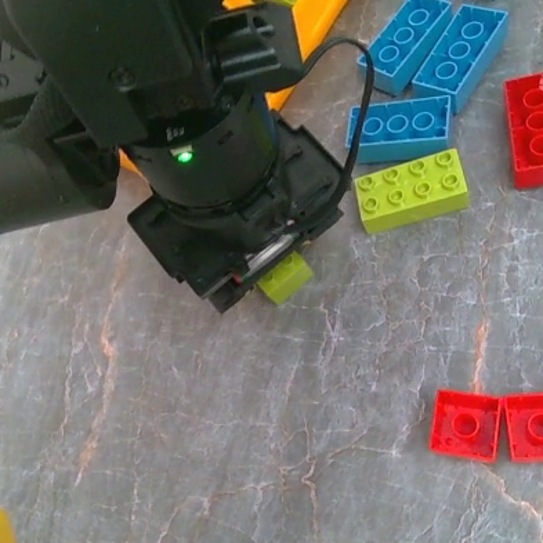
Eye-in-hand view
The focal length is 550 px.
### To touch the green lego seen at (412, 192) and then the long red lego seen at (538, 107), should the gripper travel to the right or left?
right

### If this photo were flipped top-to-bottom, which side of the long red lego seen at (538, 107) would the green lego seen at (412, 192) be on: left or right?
left

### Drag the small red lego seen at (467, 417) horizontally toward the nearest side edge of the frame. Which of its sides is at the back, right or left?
left

